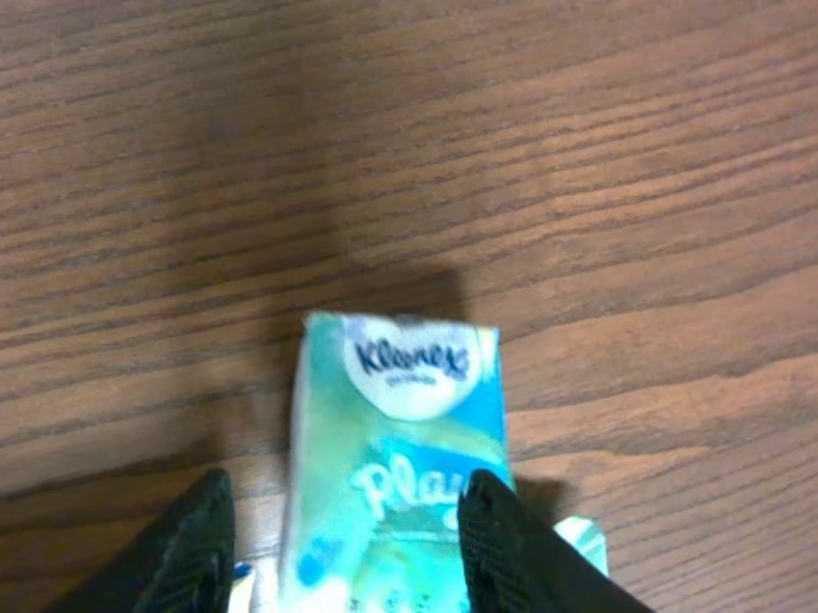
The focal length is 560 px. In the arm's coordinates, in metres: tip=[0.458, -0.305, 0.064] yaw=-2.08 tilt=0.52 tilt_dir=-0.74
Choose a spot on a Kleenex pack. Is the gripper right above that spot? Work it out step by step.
Kleenex pack: pixel (397, 390)
Going straight down, the gripper lands at: (322, 467)
Error right in the image ≈ 0.017 m
Error up in the image ≈ 0.016 m
Image right, in the arm's axes = (cos(yaw), sin(yaw)) = (cos(-2.08), sin(-2.08)) = (-0.487, -0.873)
Image up, in the arm's axes = (-sin(yaw), cos(yaw)) = (0.873, -0.487)
Move = error right * image right + error up * image up = 0.017 * (-0.487, -0.873) + 0.016 * (0.873, -0.487) = (0.006, -0.023) m
Target = tip + move = (0.458, -0.305) + (0.006, -0.023) = (0.464, -0.328) m
Distance to move = sqrt(0.006^2 + (-0.023)^2) = 0.024 m
Lined up (within 0.02 m)? 0.024 >= 0.02, so no
